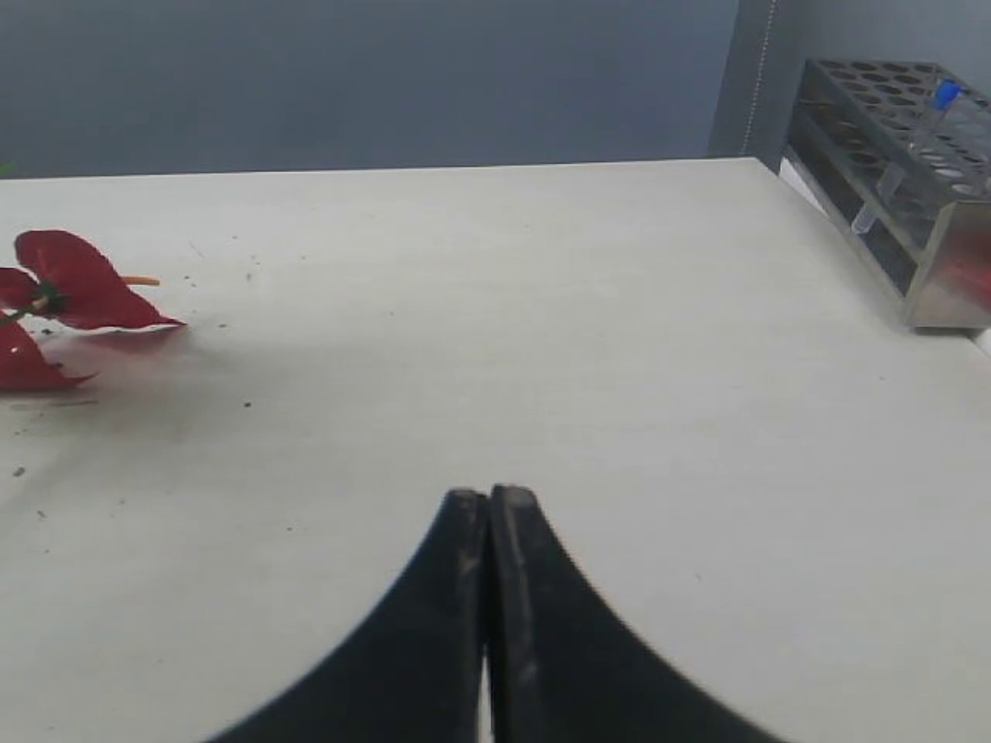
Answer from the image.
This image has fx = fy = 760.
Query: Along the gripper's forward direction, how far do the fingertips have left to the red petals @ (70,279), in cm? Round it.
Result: 29 cm
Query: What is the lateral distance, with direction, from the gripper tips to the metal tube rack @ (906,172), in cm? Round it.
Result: right: 25 cm
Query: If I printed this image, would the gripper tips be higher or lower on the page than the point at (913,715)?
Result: higher
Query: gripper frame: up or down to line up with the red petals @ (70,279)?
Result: down
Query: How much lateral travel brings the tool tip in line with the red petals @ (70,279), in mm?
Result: left: 216 mm
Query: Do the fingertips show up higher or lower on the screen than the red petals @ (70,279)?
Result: lower
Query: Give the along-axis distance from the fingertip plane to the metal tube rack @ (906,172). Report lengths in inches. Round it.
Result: 14 in
